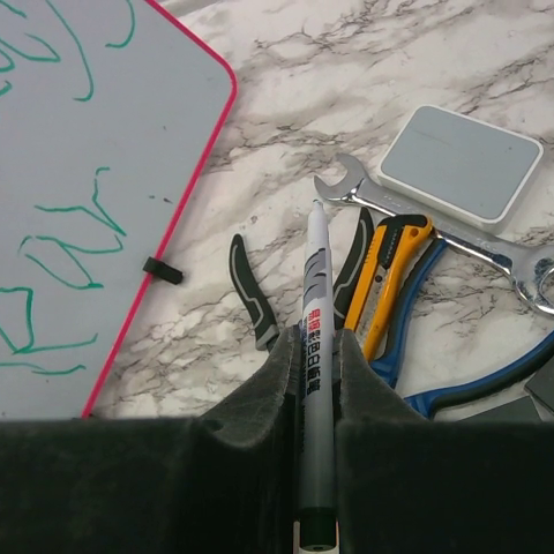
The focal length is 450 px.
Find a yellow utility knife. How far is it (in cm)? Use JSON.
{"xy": [401, 236], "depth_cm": 32.1}
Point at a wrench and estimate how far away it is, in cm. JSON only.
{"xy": [526, 266], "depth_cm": 30.2}
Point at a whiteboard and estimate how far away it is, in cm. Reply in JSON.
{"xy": [100, 103], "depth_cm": 35.0}
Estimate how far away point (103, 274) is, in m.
0.364
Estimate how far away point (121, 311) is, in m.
0.377
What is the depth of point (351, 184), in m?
0.365
